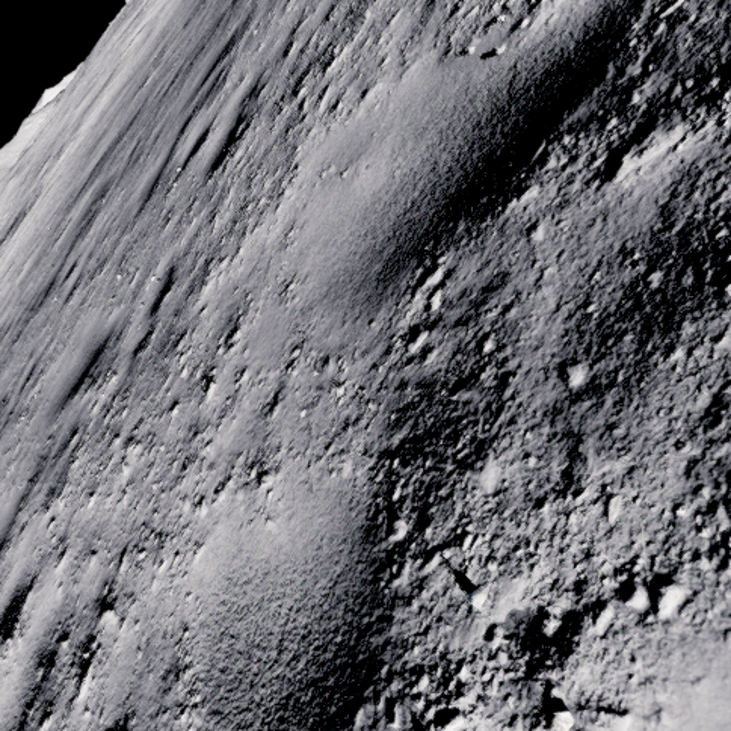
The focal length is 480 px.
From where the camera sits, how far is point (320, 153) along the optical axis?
2.48 m

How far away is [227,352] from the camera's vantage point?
2.34 meters

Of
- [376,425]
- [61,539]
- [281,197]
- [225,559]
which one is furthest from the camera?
[61,539]

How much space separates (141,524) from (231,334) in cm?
98

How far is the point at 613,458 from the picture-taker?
3.02ft

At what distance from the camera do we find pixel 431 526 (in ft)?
3.77

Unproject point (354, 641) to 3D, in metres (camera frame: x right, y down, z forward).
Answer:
(-0.03, 0.66, 1.18)

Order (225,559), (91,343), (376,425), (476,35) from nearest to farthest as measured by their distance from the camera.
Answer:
(376,425), (225,559), (476,35), (91,343)

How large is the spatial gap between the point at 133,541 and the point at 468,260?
1.97 meters

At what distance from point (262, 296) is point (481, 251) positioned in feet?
4.06

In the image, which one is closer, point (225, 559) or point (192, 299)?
point (225, 559)

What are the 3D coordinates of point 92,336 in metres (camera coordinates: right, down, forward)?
(-2.63, -0.29, 4.66)

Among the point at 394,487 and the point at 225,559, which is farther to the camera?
the point at 225,559

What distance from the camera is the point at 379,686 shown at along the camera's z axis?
1087 mm

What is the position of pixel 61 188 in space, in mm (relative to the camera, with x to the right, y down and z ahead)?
(-9435, -5509, 14881)

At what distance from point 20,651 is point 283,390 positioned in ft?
7.95

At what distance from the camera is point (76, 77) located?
42.5 meters

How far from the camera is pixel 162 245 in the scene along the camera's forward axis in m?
4.11

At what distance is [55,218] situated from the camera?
12.7m

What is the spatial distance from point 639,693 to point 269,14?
5.71 meters

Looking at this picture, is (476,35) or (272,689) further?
(476,35)

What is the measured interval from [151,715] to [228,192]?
2.94m

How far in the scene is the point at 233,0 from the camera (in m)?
7.47
